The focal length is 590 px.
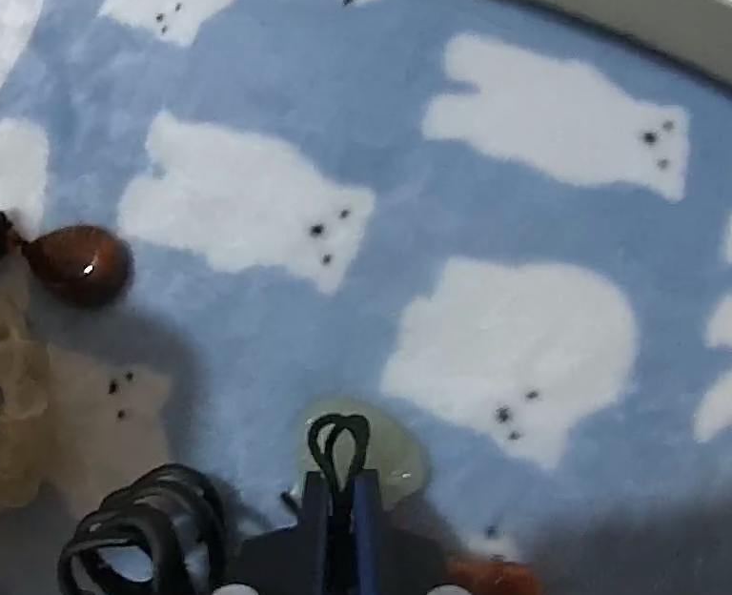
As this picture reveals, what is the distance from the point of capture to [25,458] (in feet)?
0.430

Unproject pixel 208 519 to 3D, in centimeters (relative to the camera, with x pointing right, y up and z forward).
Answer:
(-3.7, -5.2, 12.8)

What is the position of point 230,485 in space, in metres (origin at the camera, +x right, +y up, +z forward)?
(-0.035, -0.048, 0.143)

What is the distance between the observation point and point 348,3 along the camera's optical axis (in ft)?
0.554

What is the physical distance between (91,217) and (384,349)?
3.83 inches

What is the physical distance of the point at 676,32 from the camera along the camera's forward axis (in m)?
0.139

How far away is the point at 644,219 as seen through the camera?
14.4cm

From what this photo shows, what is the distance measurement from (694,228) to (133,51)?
183 millimetres

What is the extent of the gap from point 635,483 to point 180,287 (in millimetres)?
131

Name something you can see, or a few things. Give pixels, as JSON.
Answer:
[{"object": "pale green jade pendant", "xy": [384, 457]}]

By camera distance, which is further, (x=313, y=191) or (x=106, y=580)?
(x=313, y=191)

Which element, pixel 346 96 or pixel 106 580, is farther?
pixel 346 96

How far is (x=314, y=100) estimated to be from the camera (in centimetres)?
16.2

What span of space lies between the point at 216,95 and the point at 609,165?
0.116m

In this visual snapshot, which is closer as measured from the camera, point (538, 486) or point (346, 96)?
point (538, 486)

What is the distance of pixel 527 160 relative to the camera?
15.1 centimetres

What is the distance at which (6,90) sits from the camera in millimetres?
181

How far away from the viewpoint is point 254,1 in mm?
174
